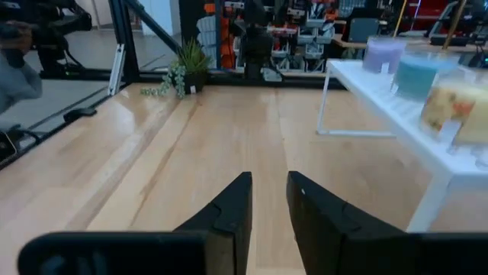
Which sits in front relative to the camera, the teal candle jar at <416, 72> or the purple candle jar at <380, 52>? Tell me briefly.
The teal candle jar, it seems.
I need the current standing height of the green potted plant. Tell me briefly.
It's 11.5 cm tall.
